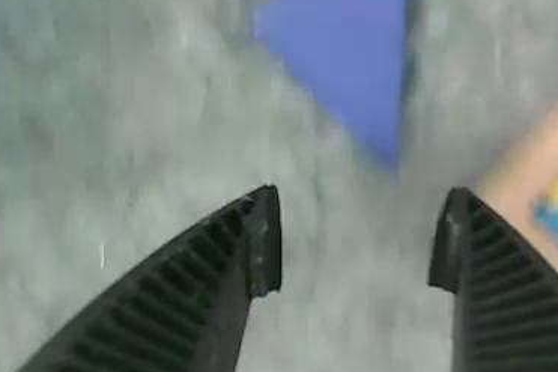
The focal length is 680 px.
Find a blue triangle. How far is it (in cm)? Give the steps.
Position in the image: (349, 33)
Edges: (257, 6), (414, 17)
Size in the image = √((414 − 257)² + (17 − 6)²) = 157 px
Real size ≈ 4.0 cm
Distance = focal length × real size / size in the image = 680 × 4.0 / 157 = 17.3 cm
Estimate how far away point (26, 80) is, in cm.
16.8
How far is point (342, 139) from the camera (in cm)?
18.0
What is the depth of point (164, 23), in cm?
16.9
